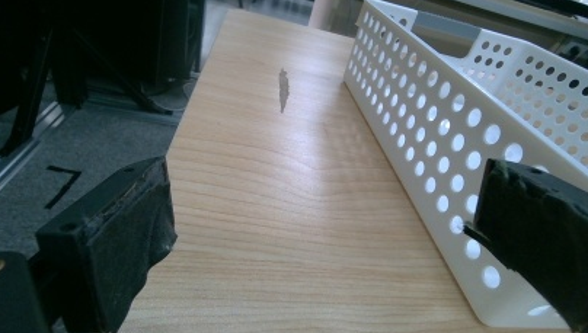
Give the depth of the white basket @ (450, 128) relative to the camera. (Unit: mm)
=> 173 millimetres
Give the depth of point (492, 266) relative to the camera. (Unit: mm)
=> 139 millimetres
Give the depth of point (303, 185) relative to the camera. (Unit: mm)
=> 191 millimetres
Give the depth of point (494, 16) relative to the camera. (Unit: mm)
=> 1473 millimetres
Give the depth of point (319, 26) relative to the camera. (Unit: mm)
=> 1633 millimetres
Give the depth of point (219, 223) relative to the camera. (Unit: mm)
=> 153 millimetres
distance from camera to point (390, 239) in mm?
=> 175 millimetres
